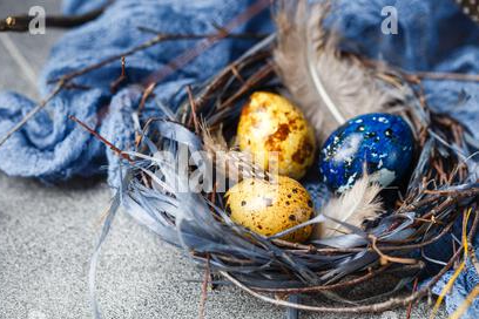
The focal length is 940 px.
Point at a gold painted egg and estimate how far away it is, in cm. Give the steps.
Pixel: (271, 206)
Endpoints: (225, 197), (312, 215)
Size in the image = √((312 - 225)² + (215 - 197)²) = 89 px
Actual size ≈ 2.9 cm
Distance from the camera = focal length × actual size / size in the image = 940 × 2.9 / 89 = 30.6 cm
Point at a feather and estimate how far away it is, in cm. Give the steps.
Pixel: (351, 208)
Endpoints: (315, 236), (379, 185)
Size in the image = √((379 - 315)² + (236 - 185)²) = 82 px
Actual size ≈ 2.7 cm
Distance from the camera = focal length × actual size / size in the image = 940 × 2.7 / 82 = 31.0 cm
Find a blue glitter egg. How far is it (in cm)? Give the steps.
Pixel: (368, 151)
Endpoints: (319, 168), (412, 135)
Size in the image = √((412 - 319)² + (168 - 135)²) = 99 px
Actual size ≈ 3.4 cm
Distance from the camera = focal length × actual size / size in the image = 940 × 3.4 / 99 = 32.3 cm
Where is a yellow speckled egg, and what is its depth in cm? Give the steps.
Pixel: (276, 135)
Endpoints: (249, 100), (305, 172)
Size in the image = √((305 - 249)² + (172 - 100)²) = 91 px
Actual size ≈ 3.3 cm
Distance from the camera = focal length × actual size / size in the image = 940 × 3.3 / 91 = 34.1 cm
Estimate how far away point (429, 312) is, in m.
0.31
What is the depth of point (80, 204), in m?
0.35
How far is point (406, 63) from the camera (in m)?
0.38
